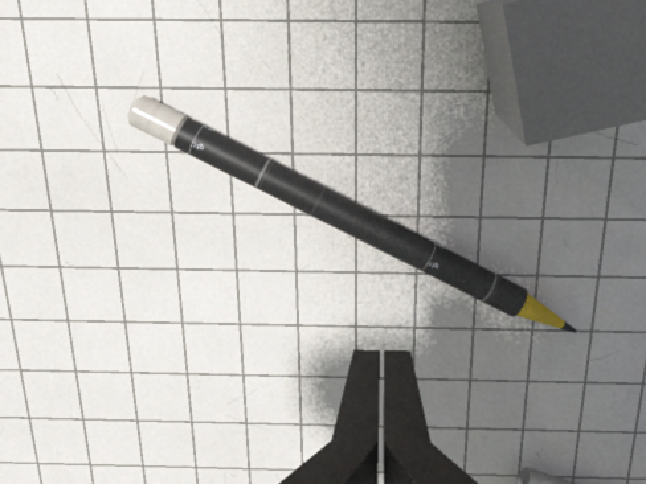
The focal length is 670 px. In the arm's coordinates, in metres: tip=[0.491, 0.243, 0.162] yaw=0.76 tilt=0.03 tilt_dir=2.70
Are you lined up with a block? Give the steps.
Block: at (573, 56)
Going straight down, the gripper lands at: (385, 248)
Error right in the image: about 0.035 m
Error up in the image: about 0.052 m
Image right, in the arm's axes = (cos(yaw), sin(yaw)) = (cos(0.76), sin(0.76)) = (0.725, 0.689)
Image up, in the arm's axes = (-sin(yaw), cos(yaw)) = (-0.689, 0.725)
Move = error right * image right + error up * image up = 0.035 * (0.725, 0.689) + 0.052 * (-0.689, 0.725) = (-0.010, 0.062) m
New position = tip + move = (0.491, 0.243) + (-0.010, 0.062) = (0.481, 0.305) m
Length of the move = sqrt((-0.010)^2 + 0.062^2) = 0.063 m
Lined up (within 0.02 m)? 0.063 >= 0.02, so no
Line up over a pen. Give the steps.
Pen: at (336, 210)
Going straight down, the gripper lands at: (385, 248)
Error right in the image: about -0.013 m
Error up in the image: about 0.010 m
Image right, in the arm's axes = (cos(yaw), sin(yaw)) = (cos(0.76), sin(0.76)) = (0.725, 0.689)
Image up, in the arm's axes = (-sin(yaw), cos(yaw)) = (-0.689, 0.725)
Move = error right * image right + error up * image up = -0.013 * (0.725, 0.689) + 0.010 * (-0.689, 0.725) = (-0.016, -0.002) m
New position = tip + move = (0.491, 0.243) + (-0.016, -0.002) = (0.475, 0.241) m
Length of the move = sqrt((-0.016)^2 + (-0.002)^2) = 0.016 m
Lined up before moving (within 0.02 m)? 0.016 < 0.02, so yes
